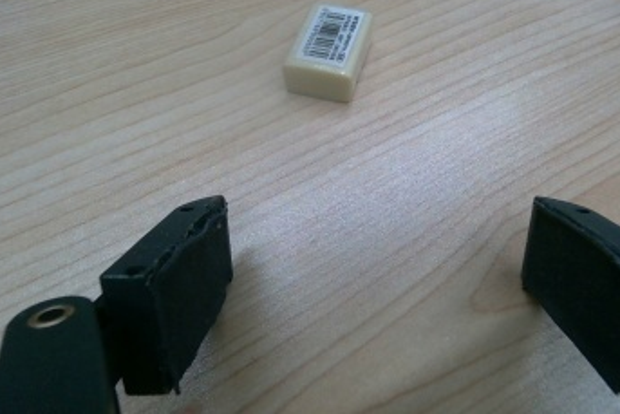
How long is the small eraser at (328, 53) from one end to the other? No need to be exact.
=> about 3 cm
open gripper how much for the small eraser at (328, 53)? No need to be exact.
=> about 2 cm
